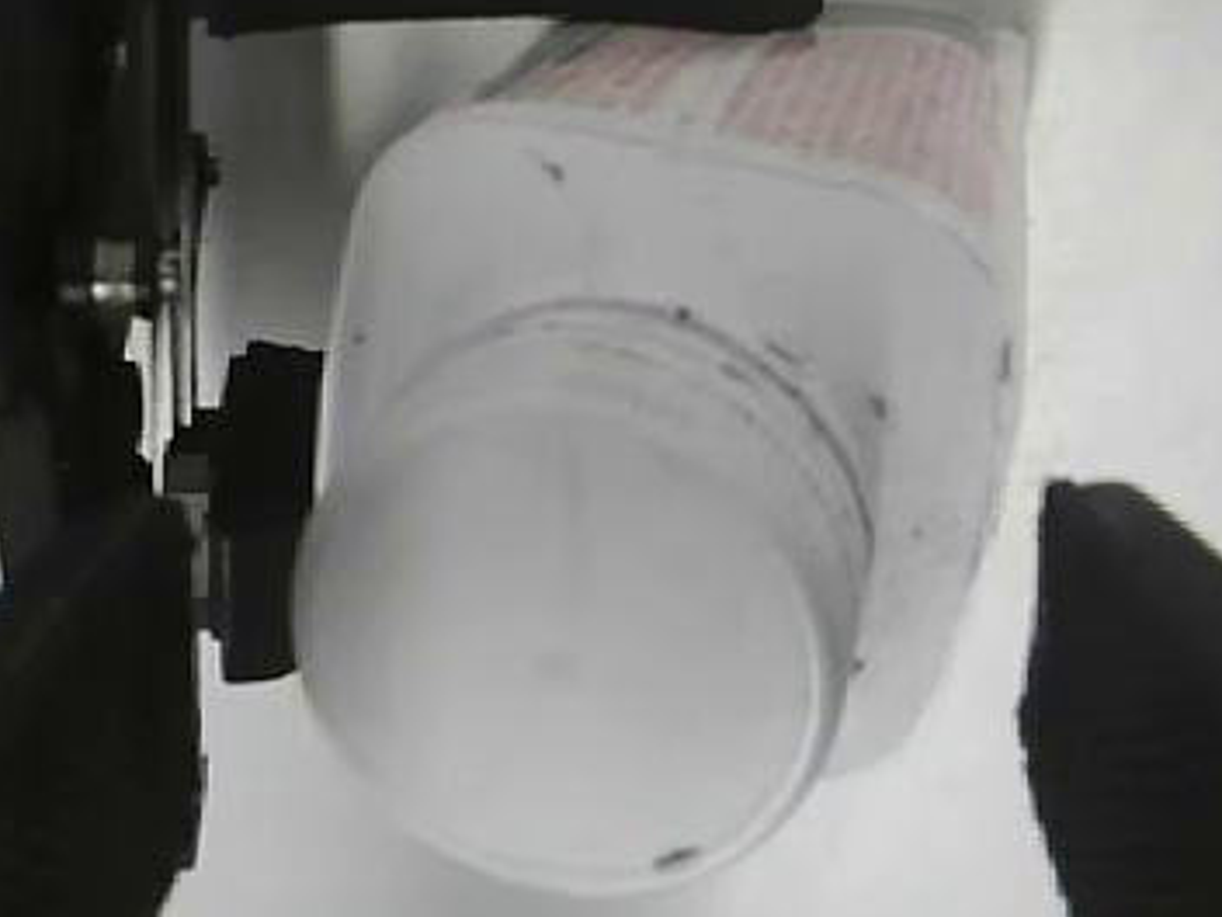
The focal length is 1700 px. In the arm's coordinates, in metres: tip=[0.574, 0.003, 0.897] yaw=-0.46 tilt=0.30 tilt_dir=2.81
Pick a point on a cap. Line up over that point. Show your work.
Cap: pixel (574, 651)
Where the gripper would land: (616, 613)
Offset right in the image ≈ 0.001 m
Offset up in the image ≈ 0.008 m (measured in the arm's xy plane; from this camera angle, the point appears below the landing spot)
Image right, in the arm's axes = (cos(yaw), sin(yaw)) = (cos(-0.46), sin(-0.46)) = (0.896, -0.444)
Image up, in the arm's axes = (-sin(yaw), cos(yaw)) = (0.444, 0.896)
Move = offset right × image right + offset up × image up = 0.001 × (0.896, -0.444) + 0.008 × (0.444, 0.896) = (0.004, 0.007) m
Goal = tip + move = (0.574, 0.003) + (0.004, 0.007) = (0.578, 0.010) m
Length of the move = √(0.004² + 0.007²) = 0.008 m
Lined up before the move (within 0.02 m)? 0.008 < 0.02, so yes
